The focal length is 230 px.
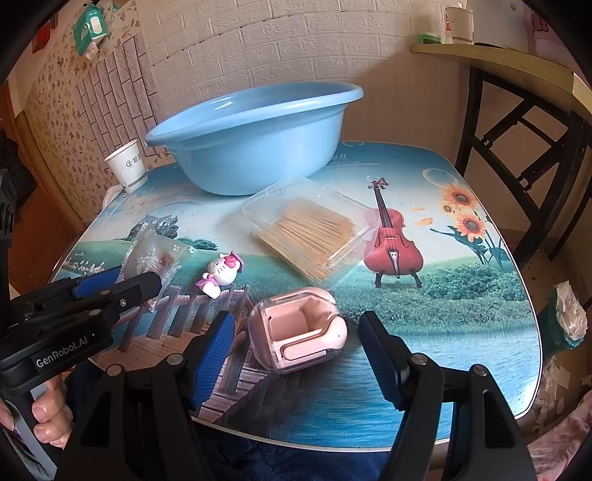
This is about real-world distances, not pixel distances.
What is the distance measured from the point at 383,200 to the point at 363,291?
0.105 m

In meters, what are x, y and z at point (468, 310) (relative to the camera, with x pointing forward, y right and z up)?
(0.115, 0.115, -0.038)

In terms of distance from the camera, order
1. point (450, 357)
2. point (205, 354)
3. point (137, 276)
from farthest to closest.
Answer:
point (137, 276) → point (450, 357) → point (205, 354)

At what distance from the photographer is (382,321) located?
0.123 metres

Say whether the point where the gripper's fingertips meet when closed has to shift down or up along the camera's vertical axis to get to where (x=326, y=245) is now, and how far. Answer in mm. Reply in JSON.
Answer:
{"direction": "up", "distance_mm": 43}

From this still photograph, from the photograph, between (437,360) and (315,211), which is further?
(315,211)

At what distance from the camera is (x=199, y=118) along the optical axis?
10.81 inches

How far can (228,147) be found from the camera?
164 mm

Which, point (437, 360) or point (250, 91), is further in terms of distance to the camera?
point (250, 91)

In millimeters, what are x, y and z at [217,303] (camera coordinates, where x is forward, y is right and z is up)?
(146, -55, -34)

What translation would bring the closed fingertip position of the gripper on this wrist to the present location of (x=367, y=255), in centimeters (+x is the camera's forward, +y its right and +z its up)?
(3.0, 5.0, 3.5)

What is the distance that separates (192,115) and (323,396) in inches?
14.42

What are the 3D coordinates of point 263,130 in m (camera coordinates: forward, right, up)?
(0.154, -0.025, 0.095)

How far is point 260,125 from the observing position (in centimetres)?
14.9

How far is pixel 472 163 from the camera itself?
588 mm

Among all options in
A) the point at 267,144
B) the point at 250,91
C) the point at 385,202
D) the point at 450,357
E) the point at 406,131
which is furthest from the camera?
the point at 406,131

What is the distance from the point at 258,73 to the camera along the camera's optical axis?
21.00 inches

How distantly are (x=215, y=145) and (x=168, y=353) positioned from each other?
0.522 feet

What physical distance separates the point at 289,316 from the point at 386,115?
711 mm

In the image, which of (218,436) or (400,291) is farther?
(400,291)

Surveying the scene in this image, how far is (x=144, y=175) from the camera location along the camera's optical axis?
0.335 m

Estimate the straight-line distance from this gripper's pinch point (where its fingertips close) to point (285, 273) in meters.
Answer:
0.038

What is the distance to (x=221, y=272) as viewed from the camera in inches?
5.52

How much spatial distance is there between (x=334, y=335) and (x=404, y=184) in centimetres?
19.2

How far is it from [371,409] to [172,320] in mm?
139

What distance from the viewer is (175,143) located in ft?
0.485

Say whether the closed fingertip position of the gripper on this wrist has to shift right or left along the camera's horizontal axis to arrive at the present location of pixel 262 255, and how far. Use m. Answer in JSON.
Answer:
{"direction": "left", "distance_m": 0.027}
